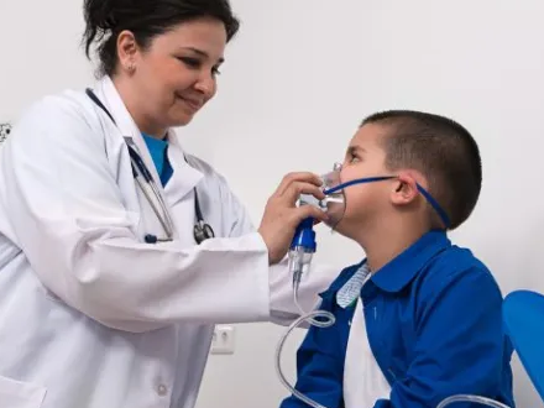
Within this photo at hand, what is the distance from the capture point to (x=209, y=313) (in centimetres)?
128

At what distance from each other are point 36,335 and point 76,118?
1.33ft

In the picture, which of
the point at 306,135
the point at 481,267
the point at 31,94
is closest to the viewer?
the point at 481,267

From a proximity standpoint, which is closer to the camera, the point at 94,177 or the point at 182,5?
the point at 94,177

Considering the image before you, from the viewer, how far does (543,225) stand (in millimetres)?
1422

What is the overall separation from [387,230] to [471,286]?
0.23 m

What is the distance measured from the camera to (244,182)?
2.57 meters

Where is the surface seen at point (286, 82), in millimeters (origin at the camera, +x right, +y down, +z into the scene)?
(42, -359, 2373)

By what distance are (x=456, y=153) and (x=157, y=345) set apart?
627 millimetres

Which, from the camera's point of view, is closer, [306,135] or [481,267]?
[481,267]

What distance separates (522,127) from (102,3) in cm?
92

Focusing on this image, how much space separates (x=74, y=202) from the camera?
4.29ft

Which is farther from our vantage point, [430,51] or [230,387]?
[230,387]

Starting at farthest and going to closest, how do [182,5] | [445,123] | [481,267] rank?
[182,5], [445,123], [481,267]

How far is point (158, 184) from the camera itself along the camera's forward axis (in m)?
1.57

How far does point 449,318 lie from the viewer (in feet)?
3.49

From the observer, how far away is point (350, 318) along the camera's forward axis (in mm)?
1323

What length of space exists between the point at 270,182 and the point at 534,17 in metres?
1.05

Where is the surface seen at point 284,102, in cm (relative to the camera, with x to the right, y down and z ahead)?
(4, -30, 236)

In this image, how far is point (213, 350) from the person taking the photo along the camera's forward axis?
252 cm

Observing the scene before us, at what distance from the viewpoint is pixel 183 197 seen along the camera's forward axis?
1642 mm

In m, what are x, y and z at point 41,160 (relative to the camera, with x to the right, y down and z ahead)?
(-0.40, -0.08, 1.37)

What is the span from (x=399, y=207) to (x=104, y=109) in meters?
0.66
